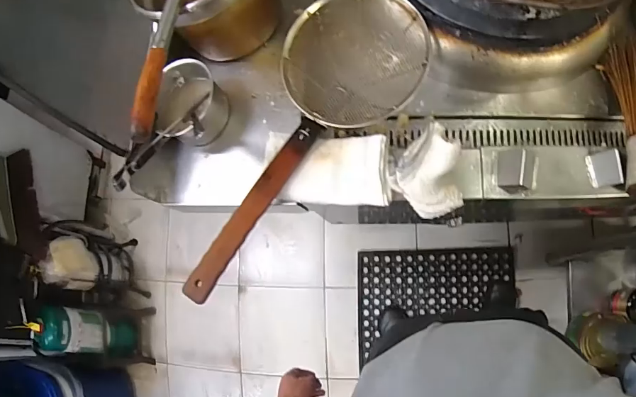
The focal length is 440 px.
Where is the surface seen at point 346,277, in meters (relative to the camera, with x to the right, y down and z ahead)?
(0.084, 0.244, 1.331)

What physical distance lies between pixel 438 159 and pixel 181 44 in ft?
1.61

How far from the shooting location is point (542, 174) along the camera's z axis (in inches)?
22.27

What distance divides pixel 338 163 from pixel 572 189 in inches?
13.71

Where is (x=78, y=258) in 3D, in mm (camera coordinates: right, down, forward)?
(-732, 183, 1158)

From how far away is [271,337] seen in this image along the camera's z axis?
135.5 centimetres

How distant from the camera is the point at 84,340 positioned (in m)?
1.11

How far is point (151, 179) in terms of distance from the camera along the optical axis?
0.69 metres

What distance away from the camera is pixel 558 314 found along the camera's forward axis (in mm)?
1100

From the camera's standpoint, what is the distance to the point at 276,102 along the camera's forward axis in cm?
68.3

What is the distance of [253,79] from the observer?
70.6 cm

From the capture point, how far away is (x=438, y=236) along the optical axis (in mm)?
1298

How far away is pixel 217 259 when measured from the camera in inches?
22.38

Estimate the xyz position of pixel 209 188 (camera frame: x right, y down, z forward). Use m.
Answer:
(-0.174, -0.013, 0.677)
